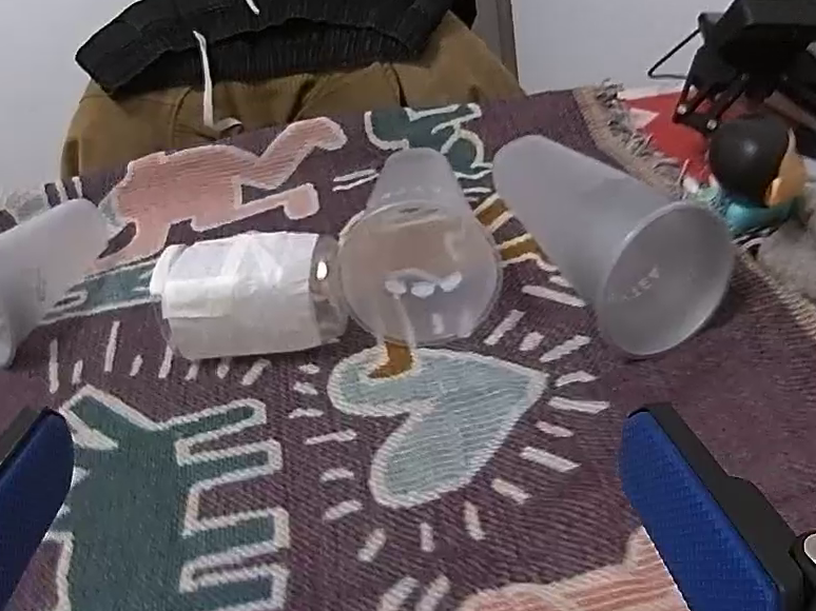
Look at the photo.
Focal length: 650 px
In image terms, the vertical direction the wrapped cup at (246, 295) must move to reach the figurine is up.
In this shot, the vertical image direction of the figurine with respect to the large frosted cup at (615, 258) is up.
To bring the wrapped cup at (246, 295) to the horizontal middle of the image, push it to the right.
To bring the figurine to the horizontal middle of the image, push it to the left.
To reach the large frosted cup at (615, 258), the figurine would have to move horizontally in the image, toward the left.
